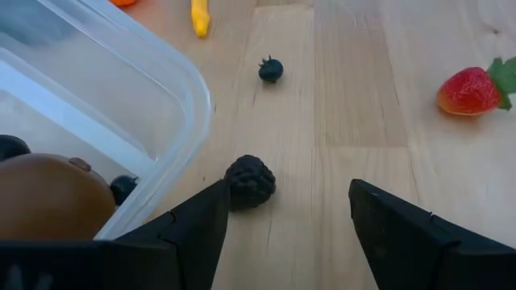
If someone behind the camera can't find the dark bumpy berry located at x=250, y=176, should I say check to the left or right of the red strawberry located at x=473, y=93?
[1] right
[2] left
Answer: 2
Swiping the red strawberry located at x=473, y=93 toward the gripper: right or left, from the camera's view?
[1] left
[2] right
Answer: 1
